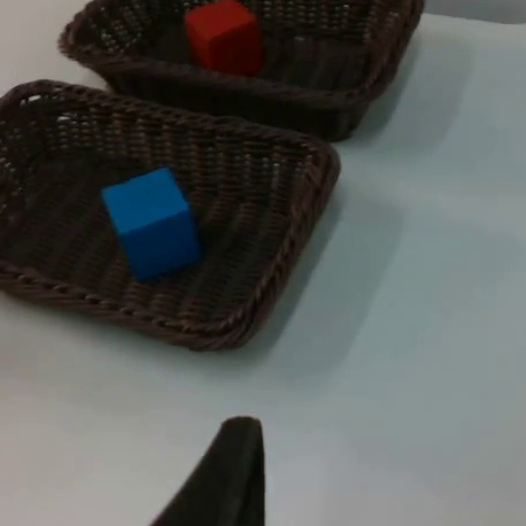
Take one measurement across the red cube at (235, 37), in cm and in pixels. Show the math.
Real size ≈ 6.4 cm
Endpoints: (193, 51), (260, 29)
Apparent size = √((260 - 193)² + (51 - 29)²) = 71 px
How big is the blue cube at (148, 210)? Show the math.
Real size ≈ 6.9 cm
Endpoints: (136, 177), (171, 270)
Apparent size = √((171 - 136)² + (270 - 177)²) = 99 px
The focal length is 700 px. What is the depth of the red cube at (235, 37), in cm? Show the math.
Distance = focal length · real size / apparent size = 700 · 6.4 / 71 = 63.1 cm
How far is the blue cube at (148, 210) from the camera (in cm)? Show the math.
Distance = focal length · real size / apparent size = 700 · 6.9 / 99 = 48.8 cm
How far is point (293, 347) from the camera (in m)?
0.47
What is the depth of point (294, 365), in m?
0.46
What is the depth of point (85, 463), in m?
0.42
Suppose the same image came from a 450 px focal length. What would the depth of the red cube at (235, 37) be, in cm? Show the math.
Distance = focal length · real size / apparent size = 450 · 6.4 / 71 = 40.6 cm
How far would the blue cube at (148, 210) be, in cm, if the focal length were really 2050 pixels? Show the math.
Distance = focal length · real size / apparent size = 2050 · 6.9 / 99 = 142.9 cm
